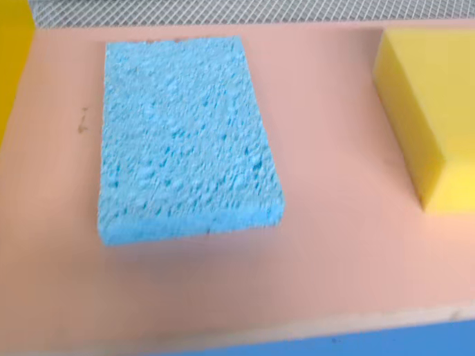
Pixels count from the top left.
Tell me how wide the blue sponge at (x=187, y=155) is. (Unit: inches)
2.8 inches
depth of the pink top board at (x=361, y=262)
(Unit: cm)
18.8 centimeters
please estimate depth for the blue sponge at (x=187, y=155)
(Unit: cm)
20.3 centimeters
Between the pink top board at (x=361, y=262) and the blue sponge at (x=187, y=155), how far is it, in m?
0.085 meters
